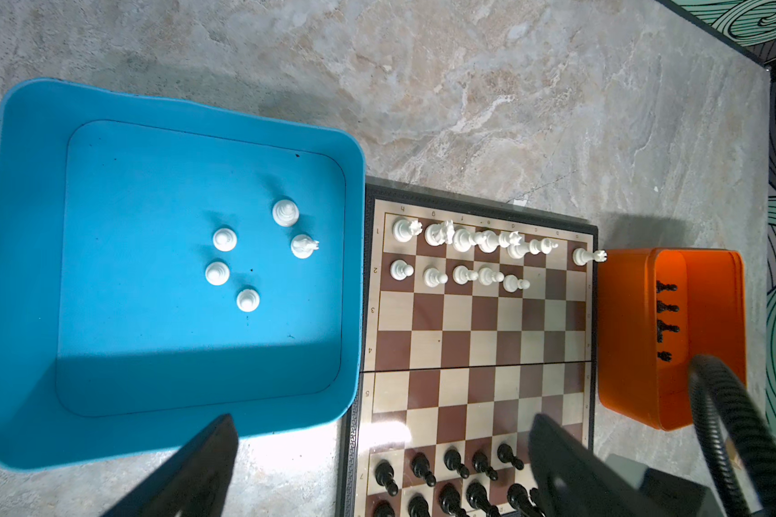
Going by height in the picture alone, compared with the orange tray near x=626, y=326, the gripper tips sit lower.
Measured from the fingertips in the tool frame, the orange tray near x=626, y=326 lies 27 cm right, 13 cm down and 20 cm forward.
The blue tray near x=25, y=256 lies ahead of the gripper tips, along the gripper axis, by 9 cm.
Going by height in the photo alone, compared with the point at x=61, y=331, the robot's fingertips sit lower.
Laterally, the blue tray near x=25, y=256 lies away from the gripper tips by 19 cm left.
